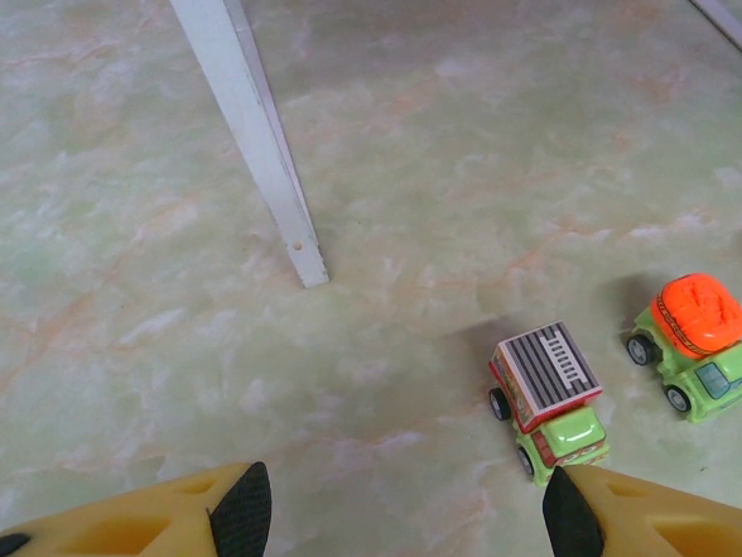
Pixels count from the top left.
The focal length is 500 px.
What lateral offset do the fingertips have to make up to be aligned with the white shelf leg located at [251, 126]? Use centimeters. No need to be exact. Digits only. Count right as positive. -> -5
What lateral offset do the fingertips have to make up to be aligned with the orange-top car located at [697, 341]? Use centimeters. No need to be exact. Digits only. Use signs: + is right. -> +10
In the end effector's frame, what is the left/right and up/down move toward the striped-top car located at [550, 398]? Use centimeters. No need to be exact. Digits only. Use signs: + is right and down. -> (+5, +4)
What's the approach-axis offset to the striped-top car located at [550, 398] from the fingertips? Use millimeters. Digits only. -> 61
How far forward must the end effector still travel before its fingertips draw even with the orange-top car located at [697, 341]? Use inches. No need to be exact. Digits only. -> 3
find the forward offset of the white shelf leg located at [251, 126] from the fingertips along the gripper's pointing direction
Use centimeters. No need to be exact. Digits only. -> 8
